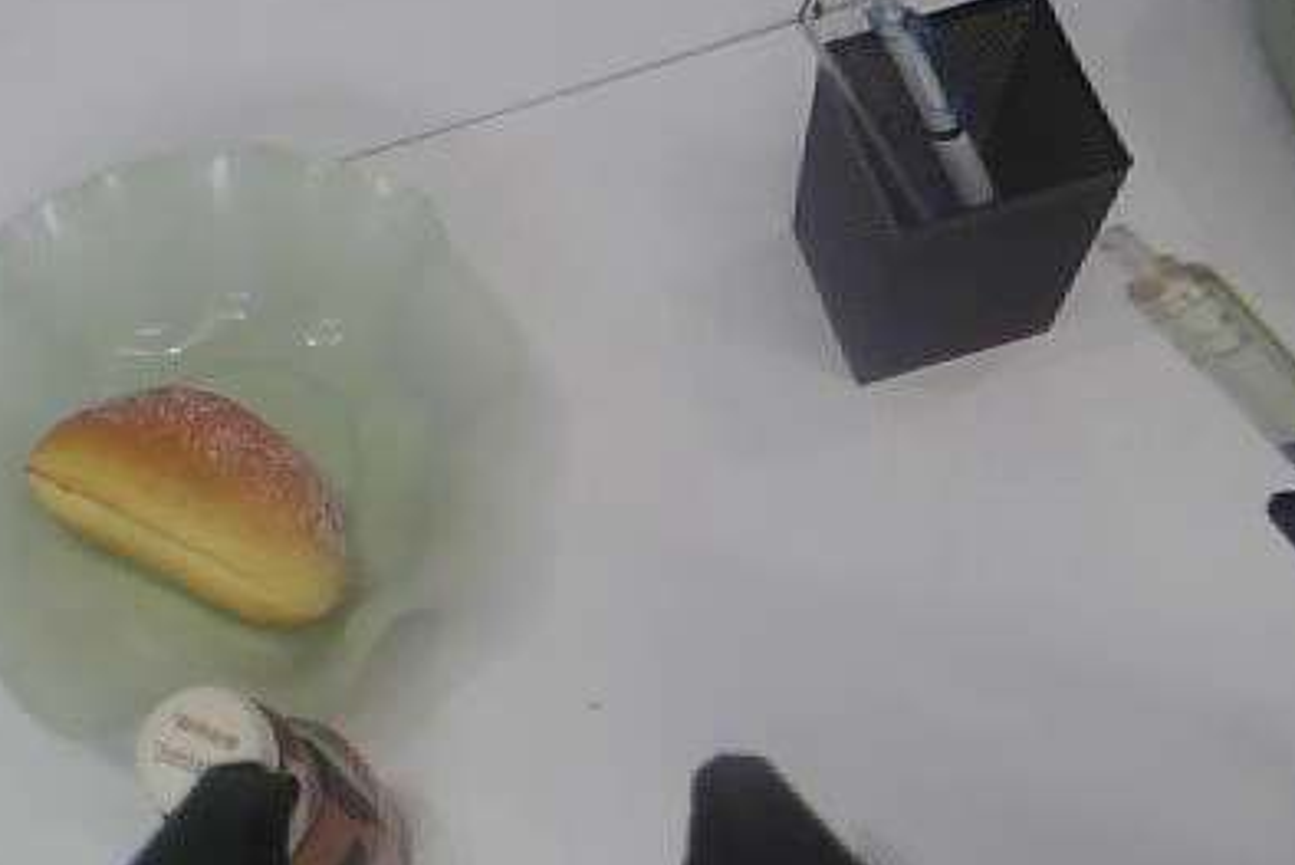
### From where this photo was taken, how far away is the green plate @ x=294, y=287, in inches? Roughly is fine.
~23 in

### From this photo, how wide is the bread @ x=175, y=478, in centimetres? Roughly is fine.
~6 cm

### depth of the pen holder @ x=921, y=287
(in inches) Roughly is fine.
~20 in

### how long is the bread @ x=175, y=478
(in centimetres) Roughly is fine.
~10 cm

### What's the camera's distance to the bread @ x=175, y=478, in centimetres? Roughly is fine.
~52 cm

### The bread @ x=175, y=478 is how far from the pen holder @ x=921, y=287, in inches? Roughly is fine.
~10 in

